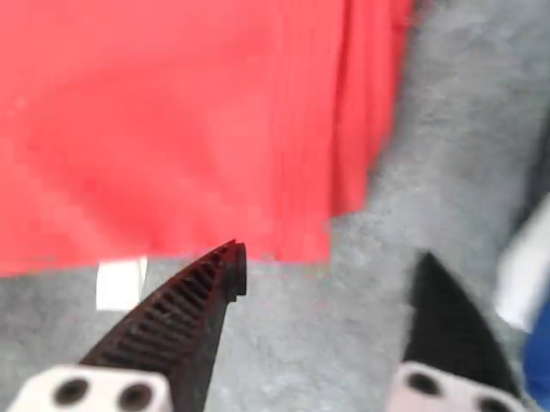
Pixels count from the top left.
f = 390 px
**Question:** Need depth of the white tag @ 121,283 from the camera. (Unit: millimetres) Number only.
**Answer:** 182

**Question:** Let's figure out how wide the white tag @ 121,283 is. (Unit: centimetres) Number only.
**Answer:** 2

